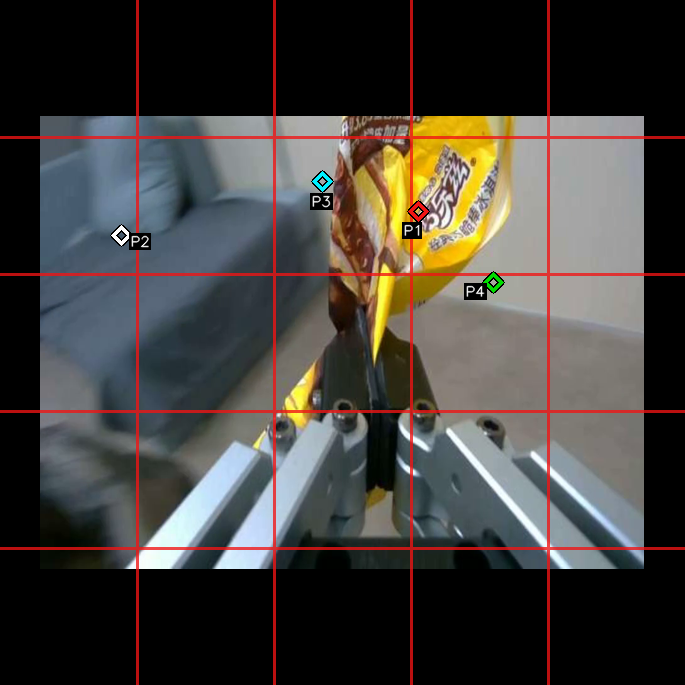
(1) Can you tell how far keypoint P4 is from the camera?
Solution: 89.4 cm
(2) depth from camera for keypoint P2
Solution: 130.6 cm
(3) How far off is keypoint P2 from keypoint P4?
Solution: 145.8 cm
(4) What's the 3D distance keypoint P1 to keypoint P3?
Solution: 104.1 cm
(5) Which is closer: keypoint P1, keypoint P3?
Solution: keypoint P1
